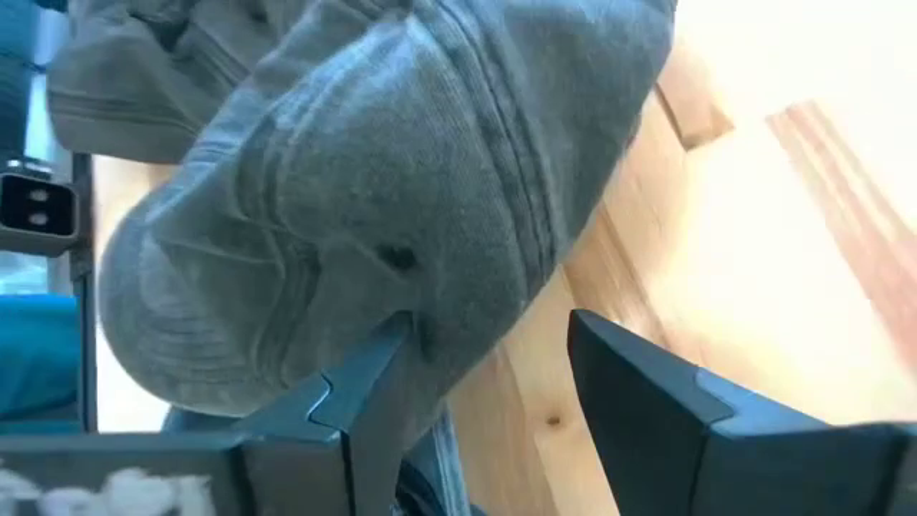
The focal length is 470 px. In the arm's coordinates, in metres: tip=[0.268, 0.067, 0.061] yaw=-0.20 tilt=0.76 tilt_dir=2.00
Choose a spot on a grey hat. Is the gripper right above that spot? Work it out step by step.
Grey hat: at (358, 187)
Where the gripper would land: (502, 338)
Error right in the image ~ -0.019 m
Error up in the image ~ 0.031 m
Image right, in the arm's axes = (cos(yaw), sin(yaw)) = (cos(-0.20), sin(-0.20)) = (0.980, -0.199)
Image up, in the arm's axes = (-sin(yaw), cos(yaw)) = (0.199, 0.980)
Move = error right * image right + error up * image up = -0.019 * (0.980, -0.199) + 0.031 * (0.199, 0.980) = (-0.012, 0.034) m
Goal = tip + move = (0.268, 0.067) + (-0.012, 0.034) = (0.256, 0.101) m
Distance to move = sqrt((-0.012)**2 + 0.034**2) = 0.036 m
Lined up (within 0.02 m)? 0.036 >= 0.02, so no
